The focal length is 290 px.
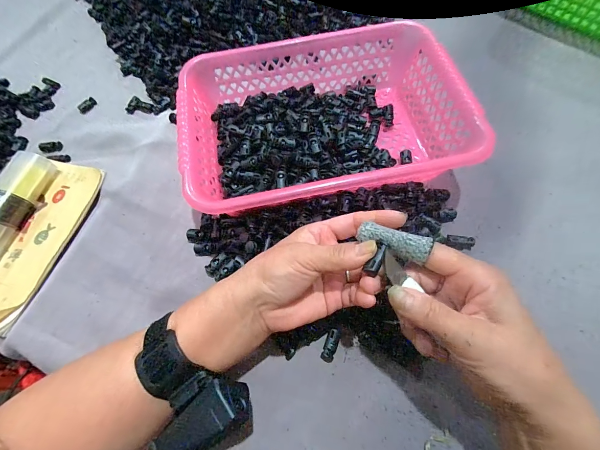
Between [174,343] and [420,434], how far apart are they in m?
0.220

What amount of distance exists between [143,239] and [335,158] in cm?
24.2

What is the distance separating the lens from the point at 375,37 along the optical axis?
36.4cm

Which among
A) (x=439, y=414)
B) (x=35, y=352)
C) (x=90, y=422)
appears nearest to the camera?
(x=90, y=422)

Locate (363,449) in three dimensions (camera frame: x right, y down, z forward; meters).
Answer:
(0.054, 0.191, 0.248)

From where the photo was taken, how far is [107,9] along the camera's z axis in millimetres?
532

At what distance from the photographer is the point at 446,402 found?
10.05 inches

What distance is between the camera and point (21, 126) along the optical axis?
44.8 cm

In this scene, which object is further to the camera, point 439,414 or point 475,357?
point 439,414

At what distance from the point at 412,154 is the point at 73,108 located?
51.8 centimetres

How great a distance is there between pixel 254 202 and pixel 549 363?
23.6 centimetres

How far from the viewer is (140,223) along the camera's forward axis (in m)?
0.351

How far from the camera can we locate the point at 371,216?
0.253 metres

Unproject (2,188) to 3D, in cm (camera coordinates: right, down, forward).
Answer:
(-35.3, -4.3, 34.7)

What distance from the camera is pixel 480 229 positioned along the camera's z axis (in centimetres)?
32.9

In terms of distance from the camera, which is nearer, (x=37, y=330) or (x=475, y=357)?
(x=475, y=357)

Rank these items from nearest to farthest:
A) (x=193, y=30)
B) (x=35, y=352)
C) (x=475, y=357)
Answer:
(x=475, y=357) < (x=35, y=352) < (x=193, y=30)

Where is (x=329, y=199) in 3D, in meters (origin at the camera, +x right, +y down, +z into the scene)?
(0.032, -0.028, 0.314)

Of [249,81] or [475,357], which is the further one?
[249,81]

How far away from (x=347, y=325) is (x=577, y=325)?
223 millimetres

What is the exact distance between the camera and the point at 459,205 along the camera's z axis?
0.343 metres

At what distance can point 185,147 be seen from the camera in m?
0.296

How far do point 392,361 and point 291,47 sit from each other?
370 millimetres
